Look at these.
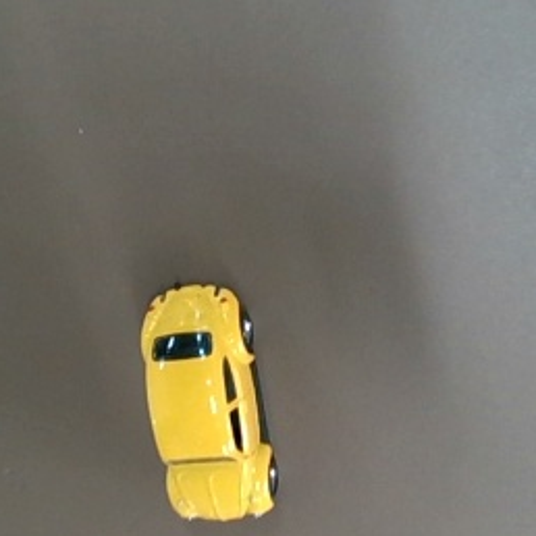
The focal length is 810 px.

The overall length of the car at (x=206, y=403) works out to 0.105 meters.
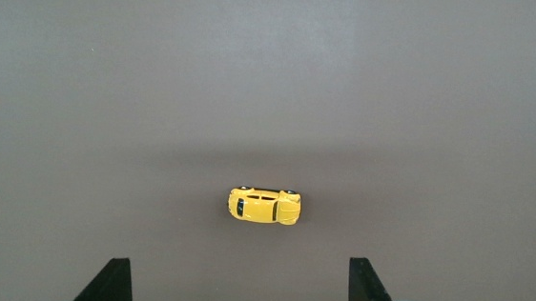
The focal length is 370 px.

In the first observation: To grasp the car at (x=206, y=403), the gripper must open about 0.049 meters.
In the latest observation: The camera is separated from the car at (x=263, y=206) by 0.521 meters.
